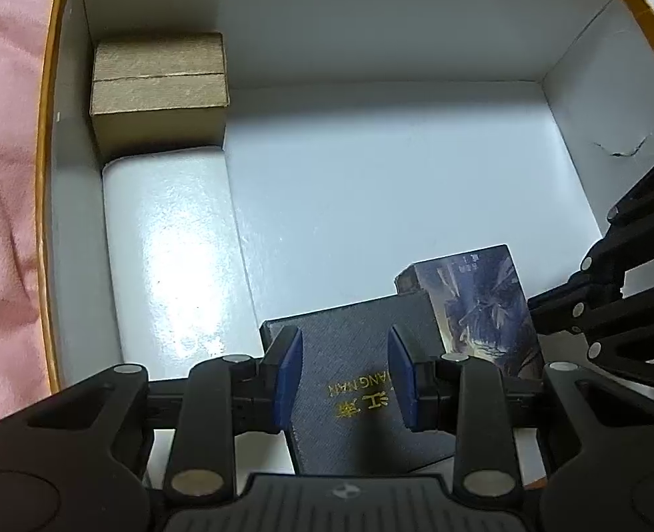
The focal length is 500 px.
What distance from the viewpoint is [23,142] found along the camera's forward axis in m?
0.186

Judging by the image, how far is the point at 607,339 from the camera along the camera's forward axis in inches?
6.84

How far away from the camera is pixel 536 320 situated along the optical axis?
23.4cm

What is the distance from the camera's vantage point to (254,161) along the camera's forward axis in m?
0.251

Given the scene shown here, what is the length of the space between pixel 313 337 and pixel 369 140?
127mm

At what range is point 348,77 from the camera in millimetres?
273

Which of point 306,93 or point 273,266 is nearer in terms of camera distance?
point 273,266

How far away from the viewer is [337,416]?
0.623ft

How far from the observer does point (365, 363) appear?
19.9 cm

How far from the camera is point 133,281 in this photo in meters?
0.194

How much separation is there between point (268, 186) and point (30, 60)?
14.3 cm

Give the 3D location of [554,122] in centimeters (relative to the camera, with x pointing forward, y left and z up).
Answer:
(31.4, -16.1, 9.9)

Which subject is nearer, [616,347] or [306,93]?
[616,347]

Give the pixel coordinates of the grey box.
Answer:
(364,394)

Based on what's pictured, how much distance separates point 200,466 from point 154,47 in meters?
0.183

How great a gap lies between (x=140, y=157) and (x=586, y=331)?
207mm

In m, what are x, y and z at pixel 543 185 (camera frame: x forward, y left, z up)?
(0.294, -0.138, 0.049)
